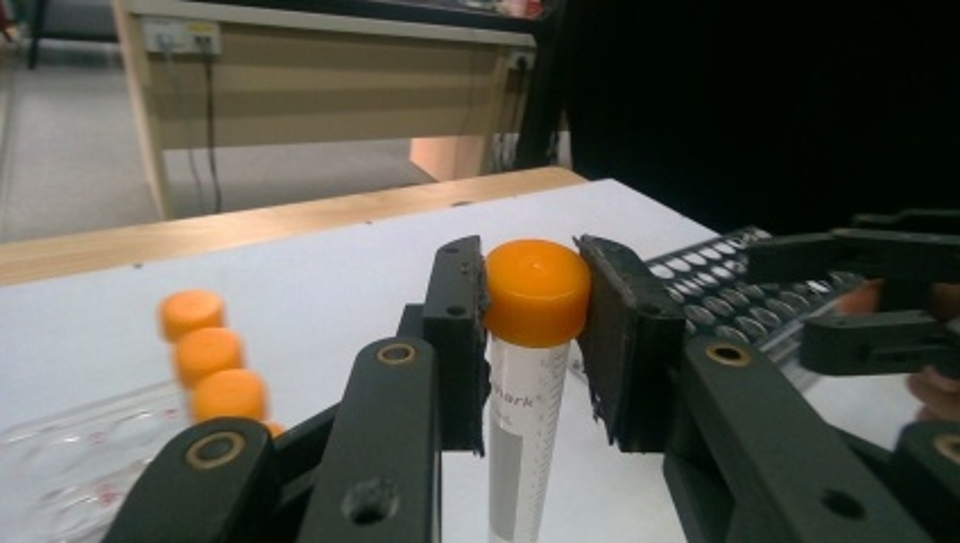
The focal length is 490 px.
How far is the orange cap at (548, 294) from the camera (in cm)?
9.1
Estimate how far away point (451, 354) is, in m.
0.075
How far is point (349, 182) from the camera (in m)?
2.143
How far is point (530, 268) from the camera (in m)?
0.095
